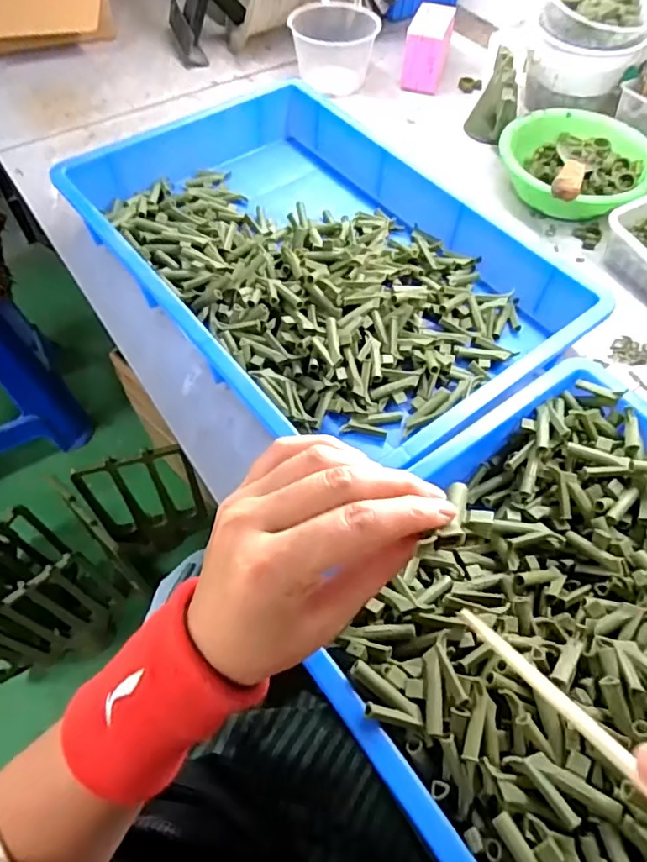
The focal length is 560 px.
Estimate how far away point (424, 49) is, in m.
0.896
